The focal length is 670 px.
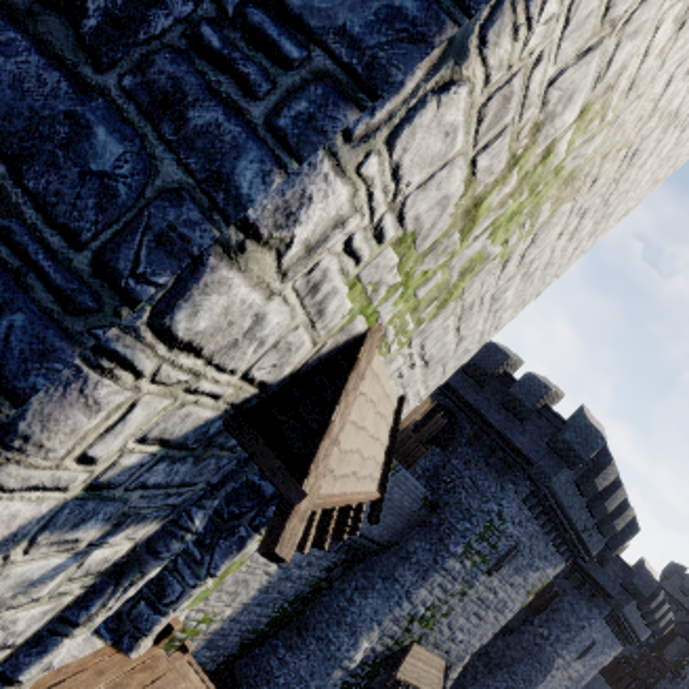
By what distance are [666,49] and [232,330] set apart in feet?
14.5

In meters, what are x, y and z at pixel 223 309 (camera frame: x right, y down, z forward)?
(-0.60, -0.17, 3.43)

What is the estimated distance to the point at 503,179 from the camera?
5071 mm

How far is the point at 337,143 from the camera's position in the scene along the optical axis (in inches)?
124

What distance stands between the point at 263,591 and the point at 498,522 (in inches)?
389

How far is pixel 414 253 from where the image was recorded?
4.95m

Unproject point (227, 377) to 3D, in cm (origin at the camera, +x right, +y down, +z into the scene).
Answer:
(-71, 20, 421)

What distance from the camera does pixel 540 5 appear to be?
3.34m

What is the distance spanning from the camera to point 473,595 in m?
29.1

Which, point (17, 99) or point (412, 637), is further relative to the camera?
point (412, 637)

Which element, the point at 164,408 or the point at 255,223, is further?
the point at 164,408

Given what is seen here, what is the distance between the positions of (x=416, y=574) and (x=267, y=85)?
25413 mm

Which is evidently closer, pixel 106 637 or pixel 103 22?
pixel 103 22

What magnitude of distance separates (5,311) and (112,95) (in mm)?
1107

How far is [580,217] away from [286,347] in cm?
590

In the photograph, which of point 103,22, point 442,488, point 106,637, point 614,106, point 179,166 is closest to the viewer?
point 179,166

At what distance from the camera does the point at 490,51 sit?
3.33m

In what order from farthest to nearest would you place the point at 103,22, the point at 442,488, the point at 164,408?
the point at 442,488, the point at 164,408, the point at 103,22

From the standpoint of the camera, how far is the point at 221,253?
3157mm

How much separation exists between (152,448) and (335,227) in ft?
6.01

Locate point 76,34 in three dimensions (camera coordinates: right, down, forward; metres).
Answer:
(-1.27, -1.48, 3.29)

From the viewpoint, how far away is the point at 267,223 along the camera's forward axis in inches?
126

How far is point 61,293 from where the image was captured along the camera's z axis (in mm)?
3033
